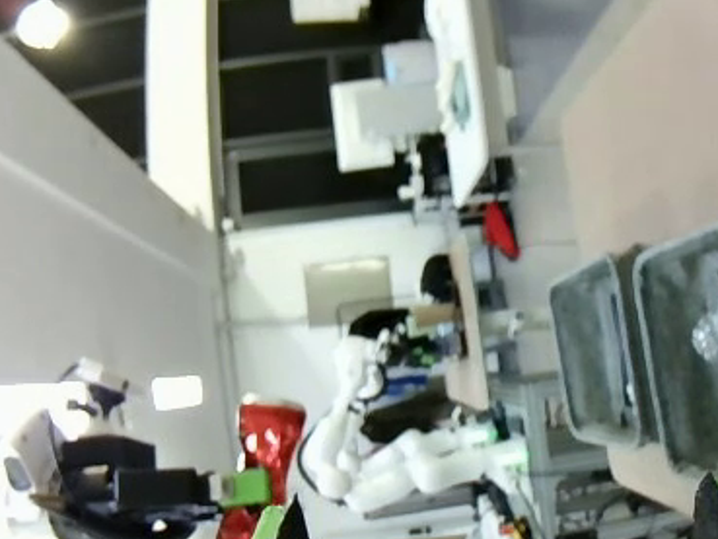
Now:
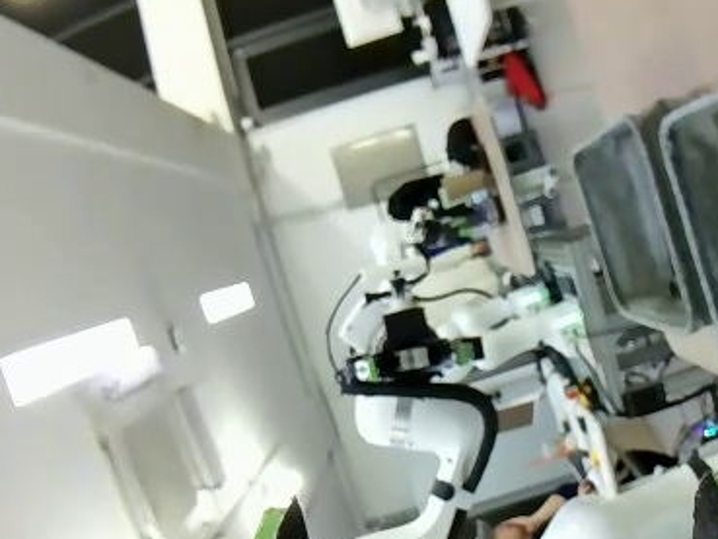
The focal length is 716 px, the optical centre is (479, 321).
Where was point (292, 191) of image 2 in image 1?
[259, 299]
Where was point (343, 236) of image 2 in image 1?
[301, 351]
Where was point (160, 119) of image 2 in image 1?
[148, 201]
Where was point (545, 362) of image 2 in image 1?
[483, 499]
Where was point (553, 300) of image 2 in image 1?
[500, 438]
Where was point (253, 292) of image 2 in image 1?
[204, 389]
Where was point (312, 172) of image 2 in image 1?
[281, 284]
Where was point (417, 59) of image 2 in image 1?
[402, 194]
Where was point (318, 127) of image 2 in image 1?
[295, 242]
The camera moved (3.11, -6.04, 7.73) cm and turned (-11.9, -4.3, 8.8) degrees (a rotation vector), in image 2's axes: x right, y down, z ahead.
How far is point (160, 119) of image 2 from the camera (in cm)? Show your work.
Same point in image 1: (148, 201)
Lens distortion: too large to triangulate
Depth by eye ≈ 407.1 cm
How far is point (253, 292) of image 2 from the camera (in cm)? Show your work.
Same point in image 1: (204, 389)
Lens distortion: too large to triangulate
Depth by eye ≈ 509.5 cm
